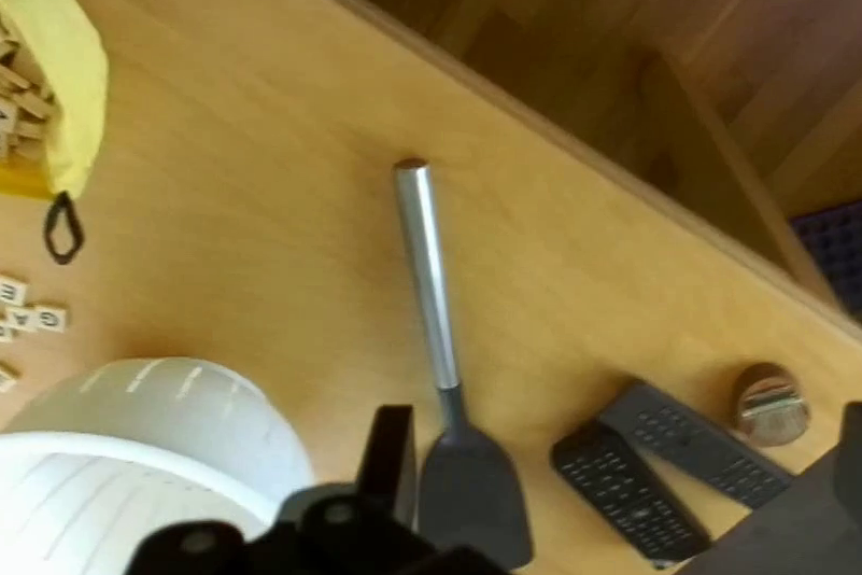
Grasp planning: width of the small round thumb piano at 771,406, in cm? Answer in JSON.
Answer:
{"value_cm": 5.3}
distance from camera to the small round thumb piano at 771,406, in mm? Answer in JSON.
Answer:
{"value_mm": 574}
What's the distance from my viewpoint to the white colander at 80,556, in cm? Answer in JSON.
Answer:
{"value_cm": 57.8}
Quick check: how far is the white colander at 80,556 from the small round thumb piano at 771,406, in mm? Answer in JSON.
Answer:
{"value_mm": 516}
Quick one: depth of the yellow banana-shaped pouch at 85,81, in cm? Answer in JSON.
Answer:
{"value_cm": 41.9}
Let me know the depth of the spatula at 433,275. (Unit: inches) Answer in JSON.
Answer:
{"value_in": 19.9}
